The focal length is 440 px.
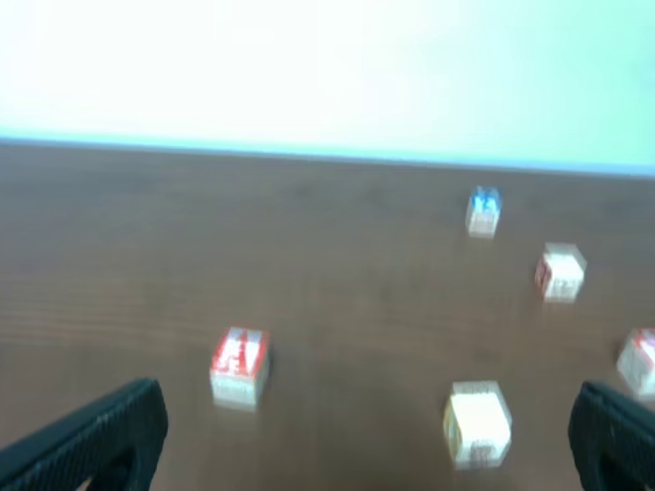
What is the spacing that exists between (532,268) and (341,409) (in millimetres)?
254

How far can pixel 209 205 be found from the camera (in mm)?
500

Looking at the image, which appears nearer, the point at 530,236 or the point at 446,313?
the point at 446,313

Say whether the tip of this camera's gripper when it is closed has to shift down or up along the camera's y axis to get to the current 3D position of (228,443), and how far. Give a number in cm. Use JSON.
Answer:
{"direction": "down", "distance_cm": 8.8}

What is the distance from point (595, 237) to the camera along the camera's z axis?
48.1 cm

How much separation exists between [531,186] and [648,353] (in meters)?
0.321

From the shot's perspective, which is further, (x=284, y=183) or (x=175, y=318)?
(x=284, y=183)

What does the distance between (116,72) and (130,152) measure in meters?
0.101

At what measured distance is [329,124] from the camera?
0.617 meters

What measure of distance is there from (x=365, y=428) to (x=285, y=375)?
0.225 ft

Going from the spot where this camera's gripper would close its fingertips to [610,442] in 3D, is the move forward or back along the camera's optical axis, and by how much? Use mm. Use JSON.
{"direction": "back", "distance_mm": 19}

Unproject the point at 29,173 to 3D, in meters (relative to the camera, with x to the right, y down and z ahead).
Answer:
(-0.345, -0.083, 0.542)

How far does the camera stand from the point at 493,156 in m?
0.631

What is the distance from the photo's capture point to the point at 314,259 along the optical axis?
429 mm

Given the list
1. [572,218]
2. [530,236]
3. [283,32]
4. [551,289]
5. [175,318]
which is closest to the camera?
[175,318]

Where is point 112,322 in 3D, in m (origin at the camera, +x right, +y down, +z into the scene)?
(-0.165, 0.060, 0.356)

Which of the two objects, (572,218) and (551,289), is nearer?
(551,289)

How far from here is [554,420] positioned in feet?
0.959

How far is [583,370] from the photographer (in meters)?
0.329

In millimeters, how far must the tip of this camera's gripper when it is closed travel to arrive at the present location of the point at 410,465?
204

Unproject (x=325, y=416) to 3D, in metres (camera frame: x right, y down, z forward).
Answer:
(-0.001, 0.113, 0.294)

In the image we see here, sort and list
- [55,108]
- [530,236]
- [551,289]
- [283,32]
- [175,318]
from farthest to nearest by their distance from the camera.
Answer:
[55,108], [283,32], [530,236], [551,289], [175,318]

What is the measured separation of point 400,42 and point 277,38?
15.5 centimetres

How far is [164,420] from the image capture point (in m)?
0.101

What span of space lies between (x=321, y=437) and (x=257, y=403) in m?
0.050

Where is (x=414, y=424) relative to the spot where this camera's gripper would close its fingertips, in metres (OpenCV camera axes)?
(0.050, 0.085, 0.194)

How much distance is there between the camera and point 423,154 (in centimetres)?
63.5
